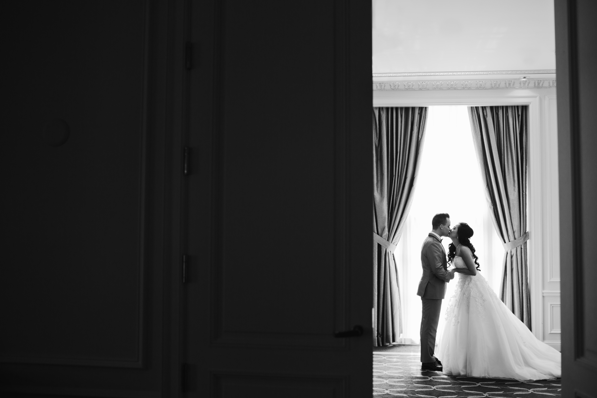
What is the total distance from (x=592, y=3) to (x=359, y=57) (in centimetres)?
87

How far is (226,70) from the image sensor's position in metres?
2.03

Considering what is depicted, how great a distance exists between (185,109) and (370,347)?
4.06 ft

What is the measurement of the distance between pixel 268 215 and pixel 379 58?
3789 mm

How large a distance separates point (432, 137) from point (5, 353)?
5.26 meters

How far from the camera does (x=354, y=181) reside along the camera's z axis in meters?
1.93

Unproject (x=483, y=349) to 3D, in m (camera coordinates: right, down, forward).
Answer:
(1.78, 1.45, 4.57)

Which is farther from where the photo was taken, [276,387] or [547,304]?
[547,304]

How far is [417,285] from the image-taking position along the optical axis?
603 centimetres

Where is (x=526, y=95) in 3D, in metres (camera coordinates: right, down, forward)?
(2.80, -1.27, 5.82)

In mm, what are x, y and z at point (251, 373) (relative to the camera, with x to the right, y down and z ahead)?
(-191, 701, 1916)

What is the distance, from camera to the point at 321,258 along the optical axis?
1919 millimetres

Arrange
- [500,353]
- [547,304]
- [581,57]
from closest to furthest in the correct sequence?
[581,57], [500,353], [547,304]

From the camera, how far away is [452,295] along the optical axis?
16.4 ft

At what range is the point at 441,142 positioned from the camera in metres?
6.12

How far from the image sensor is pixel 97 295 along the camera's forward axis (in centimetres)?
202

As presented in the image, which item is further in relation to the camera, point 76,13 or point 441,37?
point 441,37

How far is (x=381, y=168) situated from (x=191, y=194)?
4.31 m

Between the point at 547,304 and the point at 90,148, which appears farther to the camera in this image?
the point at 547,304

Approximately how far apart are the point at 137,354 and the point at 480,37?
432 centimetres

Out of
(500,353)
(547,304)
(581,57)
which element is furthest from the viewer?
(547,304)

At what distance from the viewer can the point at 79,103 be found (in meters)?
2.09

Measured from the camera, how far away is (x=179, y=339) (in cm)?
195
